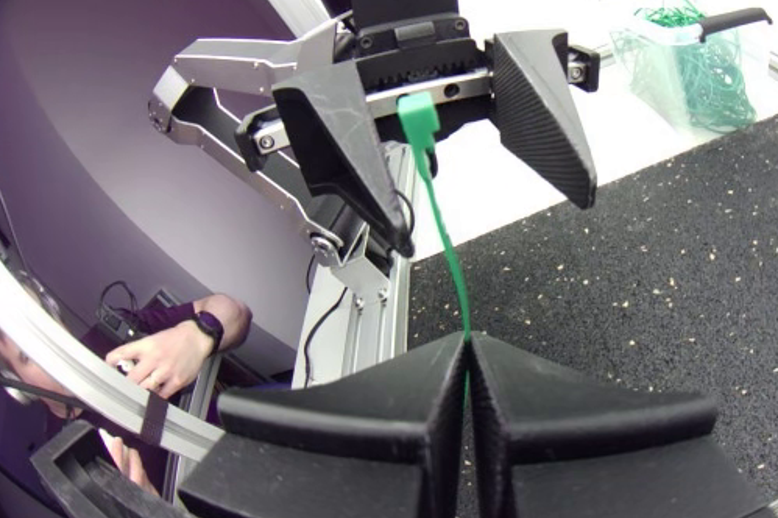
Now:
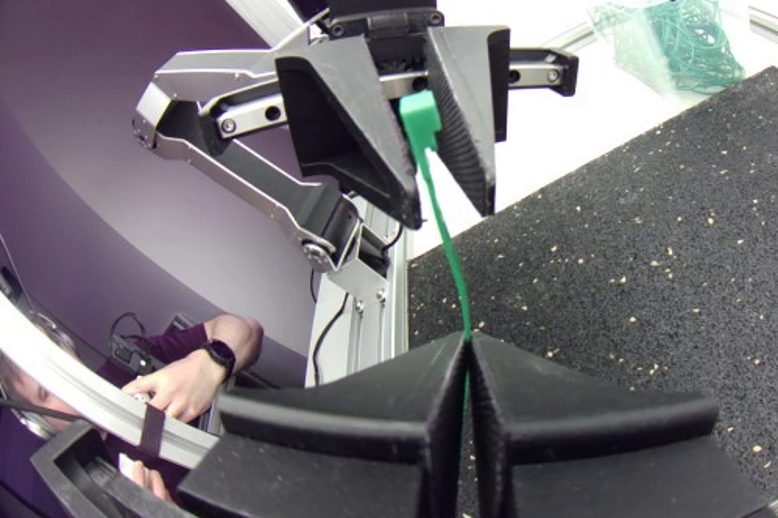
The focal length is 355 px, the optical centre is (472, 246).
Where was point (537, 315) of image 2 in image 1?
[539, 330]
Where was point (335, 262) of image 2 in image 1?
[341, 258]
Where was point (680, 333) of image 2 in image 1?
[675, 359]
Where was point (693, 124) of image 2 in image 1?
[703, 160]
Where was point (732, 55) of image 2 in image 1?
[746, 97]
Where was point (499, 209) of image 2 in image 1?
[509, 222]
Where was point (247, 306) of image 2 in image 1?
[237, 289]
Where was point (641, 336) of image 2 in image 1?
[639, 359]
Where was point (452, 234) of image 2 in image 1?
[457, 243]
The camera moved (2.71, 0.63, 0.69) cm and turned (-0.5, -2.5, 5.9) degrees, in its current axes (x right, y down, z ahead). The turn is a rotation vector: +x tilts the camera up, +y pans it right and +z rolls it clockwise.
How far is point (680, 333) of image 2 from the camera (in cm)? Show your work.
Match in image 1: (675, 359)
Lens distortion: too large to triangulate
Estimated depth: about 23.5 cm
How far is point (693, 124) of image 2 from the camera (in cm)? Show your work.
Match in image 1: (703, 160)
Lens distortion: too large to triangulate
Estimated depth: about 33.7 cm
